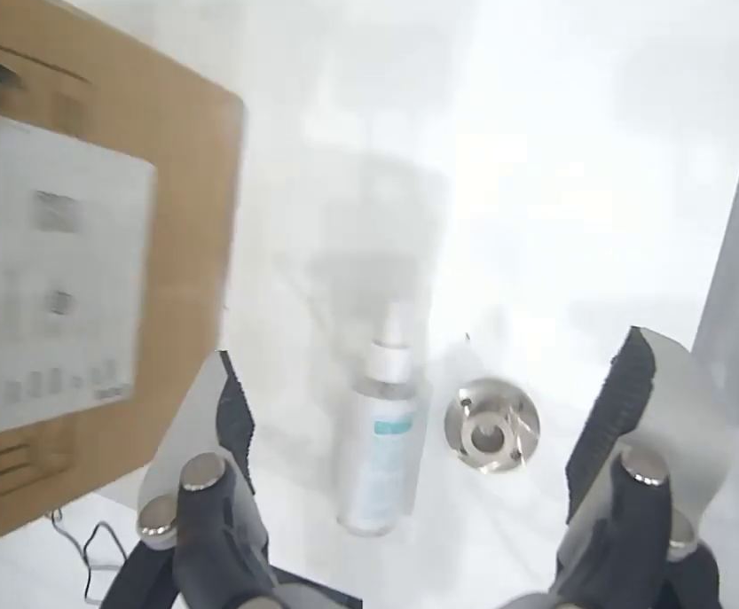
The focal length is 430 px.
Query: What's the depth to the spray bottle located at column 383, row 447? Report lengths in inches.
Result: 9.3
Query: Point column 85, row 274: more than 5 in from the lens or not? (Y/N)
Result: Y
Query: Let me know the depth of point column 198, row 242. Report lengths in inches.
Result: 10.8
Query: Point column 196, row 597 — depth? Report lengths in inches.
Result: 2.5
Query: i need the depth for point column 422, row 374
Report lengths in inches.
Result: 10.2
Query: Work out which of point column 681, row 319 and point column 254, row 374 is closer to the camera.
Result: point column 681, row 319
